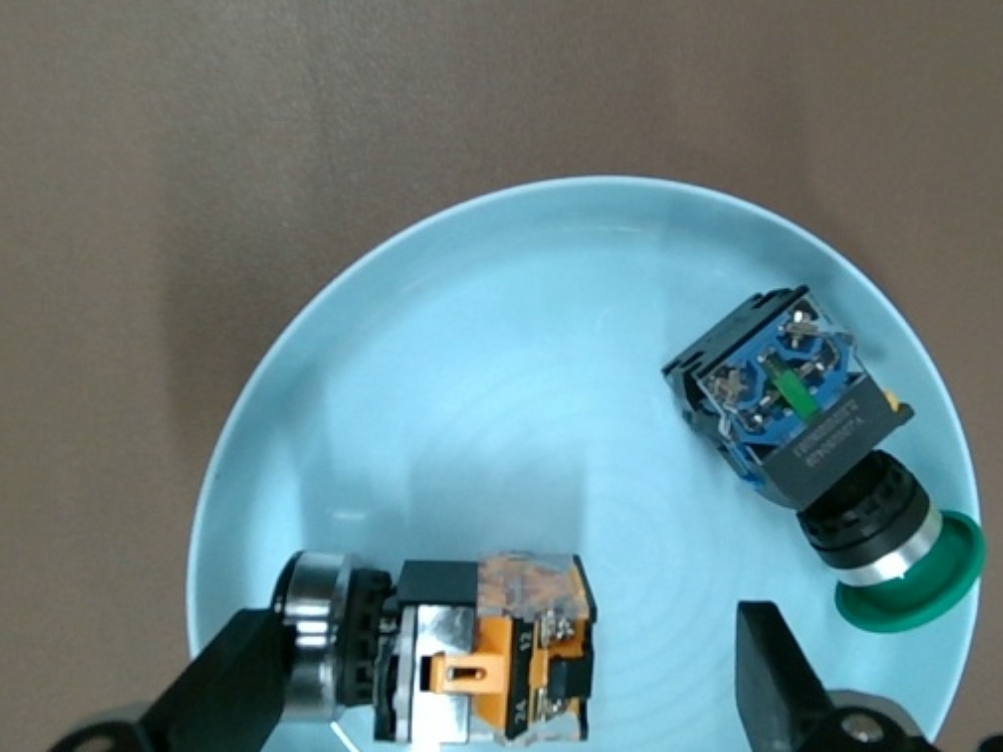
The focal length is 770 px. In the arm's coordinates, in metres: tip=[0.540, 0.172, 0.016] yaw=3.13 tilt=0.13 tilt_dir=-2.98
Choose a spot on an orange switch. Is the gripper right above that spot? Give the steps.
Orange switch: pixel (466, 649)
Going straight down, the gripper lands at: (513, 622)
Offset right in the image ≈ -0.010 m
Offset up in the image ≈ 0.000 m
Image right, in the arm's axes = (cos(yaw), sin(yaw)) = (cos(3.13), sin(3.13)) = (-1.000, 0.012)
Image up, in the arm's axes = (-sin(yaw), cos(yaw)) = (-0.012, -1.000)
Move = offset right × image right + offset up × image up = -0.010 × (-1.000, 0.012) + 0.000 × (-0.012, -1.000) = (0.010, 0.000) m
Goal = tip + move = (0.540, 0.172) + (0.010, 0.000) = (0.550, 0.172) m
Distance to move = √(0.010² + 0.000²) = 0.010 m
Lined up (within 0.02 m)? 0.010 < 0.02, so yes
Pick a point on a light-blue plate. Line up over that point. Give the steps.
Light-blue plate: pixel (454, 382)
Going straight down, the gripper lands at: (513, 622)
Offset right in the image ≈ -0.012 m
Offset up in the image ≈ 0.049 m
Image right, in the arm's axes = (cos(yaw), sin(yaw)) = (cos(3.13), sin(3.13)) = (-1.000, 0.012)
Image up, in the arm's axes = (-sin(yaw), cos(yaw)) = (-0.012, -1.000)
Move = offset right × image right + offset up × image up = -0.012 × (-1.000, 0.012) + 0.049 × (-0.012, -1.000) = (0.011, -0.049) m
Goal = tip + move = (0.540, 0.172) + (0.011, -0.049) = (0.551, 0.123) m
Distance to move = √(0.011² + (-0.049)²) = 0.050 m
Lined up to begin with (within 0.02 m)? 0.050 ≥ 0.02, so no
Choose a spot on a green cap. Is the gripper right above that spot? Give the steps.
Green cap: pixel (924, 583)
Going straight down, the gripper lands at: (513, 622)
Offset right in the image ≈ 0.092 m
Offset up in the image ≈ 0.003 m
Image right, in the arm's axes = (cos(yaw), sin(yaw)) = (cos(3.13), sin(3.13)) = (-1.000, 0.012)
Image up, in the arm's axes = (-sin(yaw), cos(yaw)) = (-0.012, -1.000)
Move = offset right × image right + offset up × image up = 0.092 × (-1.000, 0.012) + 0.003 × (-0.012, -1.000) = (-0.092, -0.002) m
Goal = tip + move = (0.540, 0.172) + (-0.092, -0.002) = (0.448, 0.170) m
Distance to move = √((-0.092)² + (-0.002)²) = 0.092 m
Lined up (within 0.02 m)? 0.092 ≥ 0.02, so no
